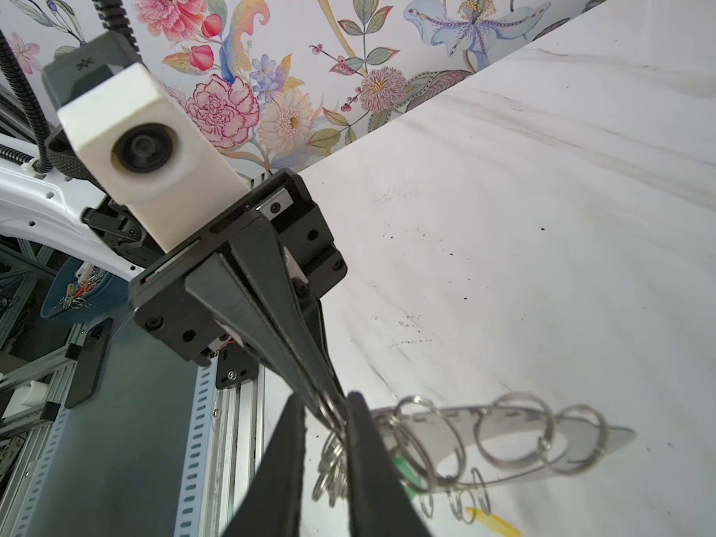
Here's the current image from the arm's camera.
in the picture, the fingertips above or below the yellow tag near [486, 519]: Above.
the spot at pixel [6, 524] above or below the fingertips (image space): Below.
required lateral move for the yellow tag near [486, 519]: Right.
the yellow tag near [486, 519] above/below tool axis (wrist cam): Down: 23.5 cm.
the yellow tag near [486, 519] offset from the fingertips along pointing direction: 7.7 cm.
